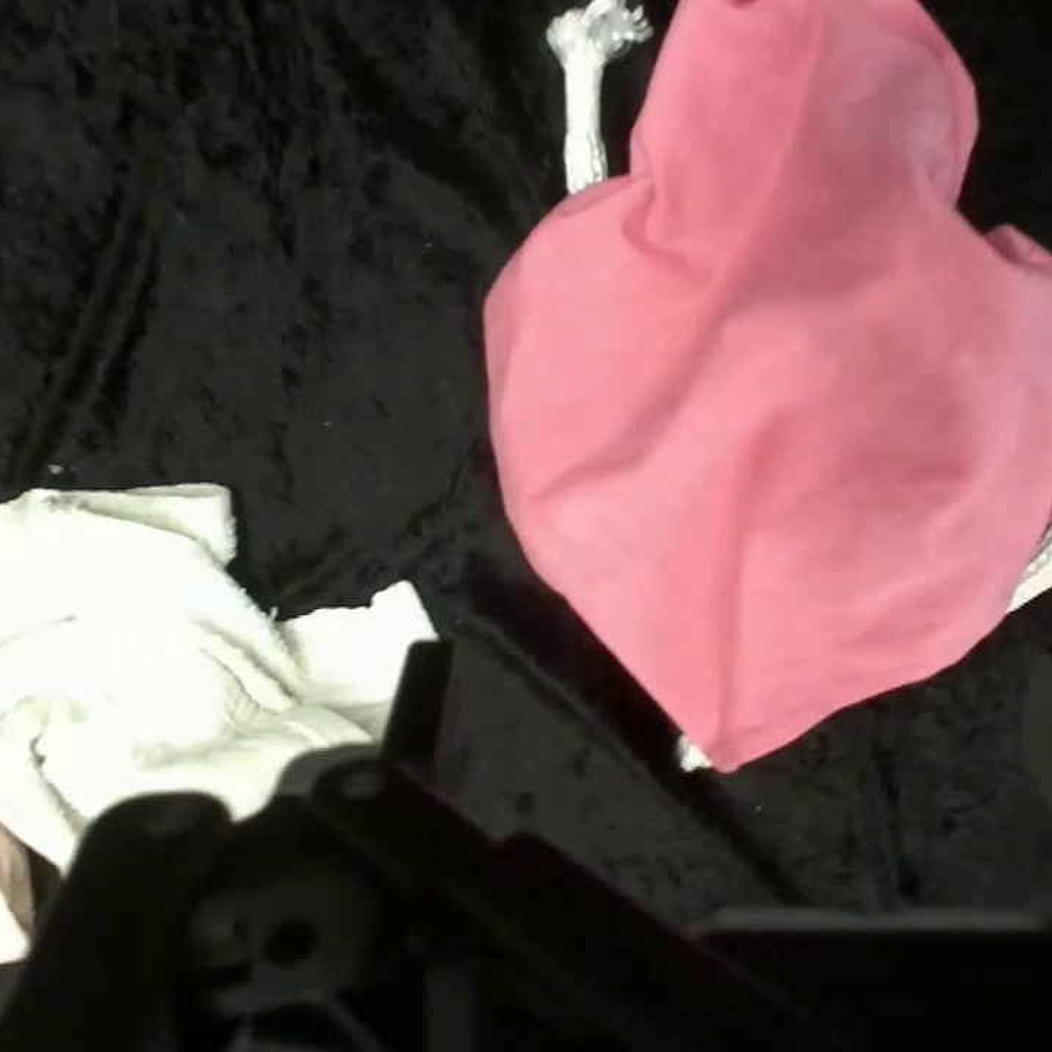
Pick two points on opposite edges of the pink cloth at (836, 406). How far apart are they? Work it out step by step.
Physical size ≈ 17.5 cm
Edges: (620, 177), (1012, 593)
Apparent size = √((1012 - 620)² + (593 - 177)²) = 572 px
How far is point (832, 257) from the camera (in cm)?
29.0
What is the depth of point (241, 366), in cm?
40.0
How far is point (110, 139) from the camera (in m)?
0.384
